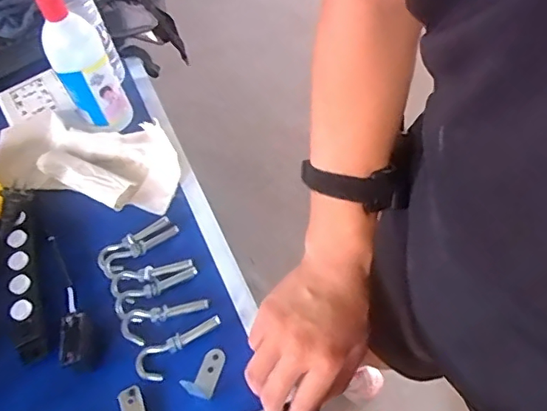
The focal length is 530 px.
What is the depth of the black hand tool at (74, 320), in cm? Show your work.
Edges: (53, 236), (65, 367)
Real size across the view ≈ 13.4 cm
Size in pixels = √((65 − 53)² + (367 − 236)²) = 132 px
Distance = focal length × real size / size in pixels = 530 × 13.4 / 132 = 53.8 cm
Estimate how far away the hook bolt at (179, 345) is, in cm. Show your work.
Edges: (147, 381), (216, 315)
Real size across the view ≈ 9.3 cm
Size in pixels = √((216 − 147)² + (381 − 315)²) = 95 px
Distance = focal length × real size / size in pixels = 530 × 9.3 / 95 = 51.9 cm
